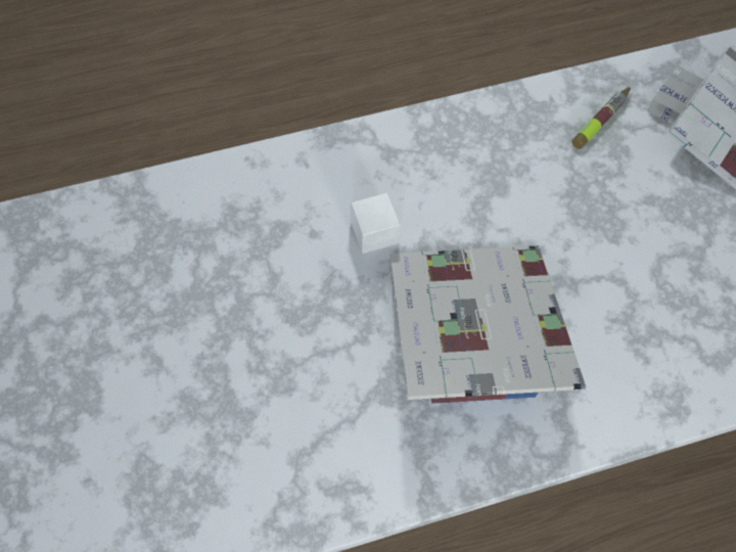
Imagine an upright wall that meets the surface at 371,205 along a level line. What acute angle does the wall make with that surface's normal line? Around 0°.
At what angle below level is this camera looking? Around 64°.
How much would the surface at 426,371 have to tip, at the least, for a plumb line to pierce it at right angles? Around 22°.
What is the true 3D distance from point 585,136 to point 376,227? Around 30.7 cm.
